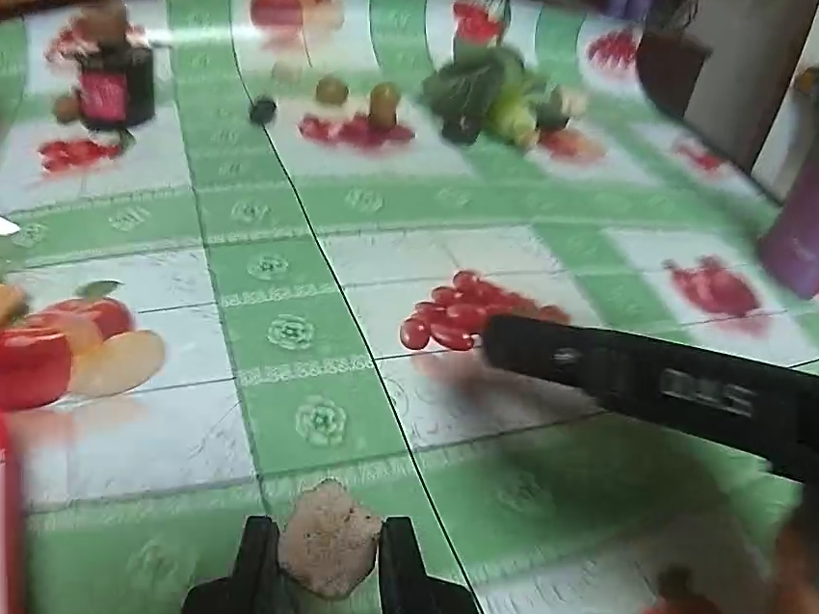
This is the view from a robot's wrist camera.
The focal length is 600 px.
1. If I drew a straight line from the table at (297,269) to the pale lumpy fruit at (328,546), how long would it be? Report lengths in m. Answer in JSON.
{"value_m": 0.188}
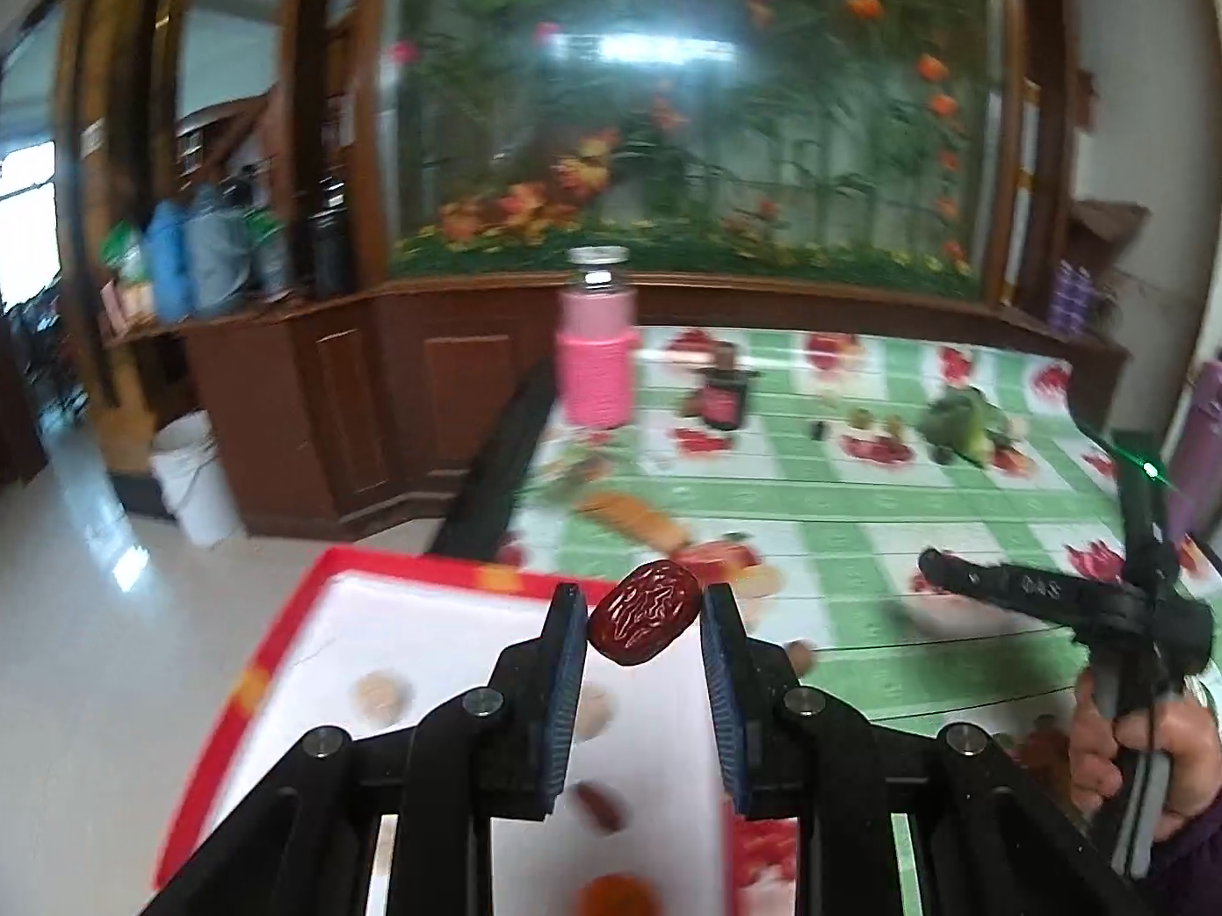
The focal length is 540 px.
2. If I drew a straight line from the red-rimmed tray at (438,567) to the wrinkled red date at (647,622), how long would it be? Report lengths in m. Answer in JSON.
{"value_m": 0.256}
